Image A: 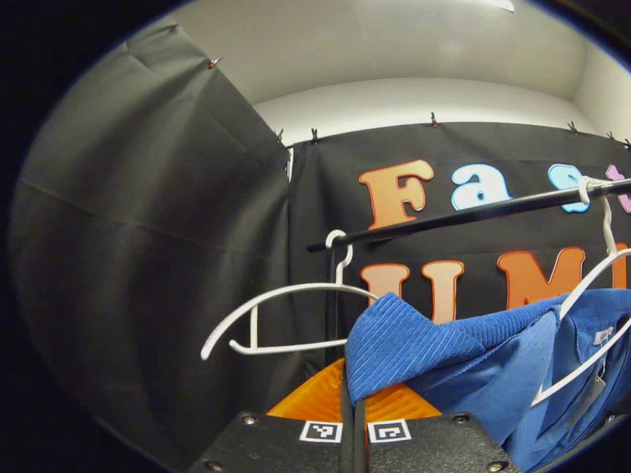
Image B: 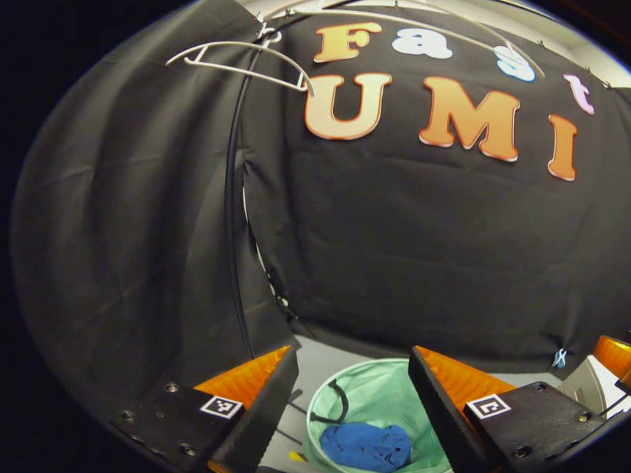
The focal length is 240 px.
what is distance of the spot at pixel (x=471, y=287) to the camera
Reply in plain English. Approximately 69.1 cm.
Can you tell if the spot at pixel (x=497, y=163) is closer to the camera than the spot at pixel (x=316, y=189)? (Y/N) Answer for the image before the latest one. Y
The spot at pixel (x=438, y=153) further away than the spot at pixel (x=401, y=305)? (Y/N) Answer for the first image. Y
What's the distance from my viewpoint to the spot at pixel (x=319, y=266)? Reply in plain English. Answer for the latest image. The camera is 96.3 cm from the spot at pixel (x=319, y=266).
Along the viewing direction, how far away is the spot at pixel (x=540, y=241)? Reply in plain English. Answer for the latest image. 50.0 cm.
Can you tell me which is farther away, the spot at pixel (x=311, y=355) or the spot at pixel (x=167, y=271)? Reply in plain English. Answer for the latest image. The spot at pixel (x=311, y=355) lies farther out.
